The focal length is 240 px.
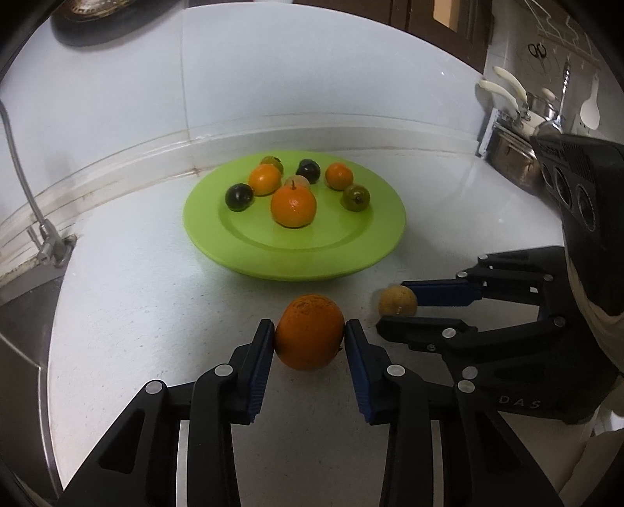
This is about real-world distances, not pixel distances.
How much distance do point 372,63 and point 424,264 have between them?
336 mm

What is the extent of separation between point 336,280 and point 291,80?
29.1 cm

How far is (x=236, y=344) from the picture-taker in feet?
0.467

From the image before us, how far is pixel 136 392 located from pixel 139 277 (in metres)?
0.100

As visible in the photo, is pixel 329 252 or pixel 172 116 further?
pixel 172 116

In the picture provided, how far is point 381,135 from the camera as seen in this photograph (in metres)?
0.379

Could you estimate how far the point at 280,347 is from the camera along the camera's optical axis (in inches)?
4.38

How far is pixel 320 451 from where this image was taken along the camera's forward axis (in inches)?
3.98

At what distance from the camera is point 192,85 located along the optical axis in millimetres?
216

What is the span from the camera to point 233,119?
0.280m

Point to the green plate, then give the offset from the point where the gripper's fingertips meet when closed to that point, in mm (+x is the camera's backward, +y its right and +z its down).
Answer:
[351,250], offset (-57, 34, -46)

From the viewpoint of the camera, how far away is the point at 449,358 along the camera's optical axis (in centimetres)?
9.1

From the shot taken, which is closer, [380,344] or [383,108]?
[380,344]

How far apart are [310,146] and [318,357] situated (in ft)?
1.089

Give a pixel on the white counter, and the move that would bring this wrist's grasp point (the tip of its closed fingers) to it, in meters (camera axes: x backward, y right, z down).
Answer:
[137, 312], offset (-0.017, -0.132, 0.002)

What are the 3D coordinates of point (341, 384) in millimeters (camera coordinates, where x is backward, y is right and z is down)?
(-129, 19, 71)

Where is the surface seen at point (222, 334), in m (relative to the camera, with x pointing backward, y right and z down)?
(-0.146, -0.057, 0.046)

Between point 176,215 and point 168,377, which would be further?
point 176,215

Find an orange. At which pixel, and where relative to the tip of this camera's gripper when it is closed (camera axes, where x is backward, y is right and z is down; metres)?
(309,332), offset (0.023, 0.000, -0.003)

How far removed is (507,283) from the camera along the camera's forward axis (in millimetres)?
110
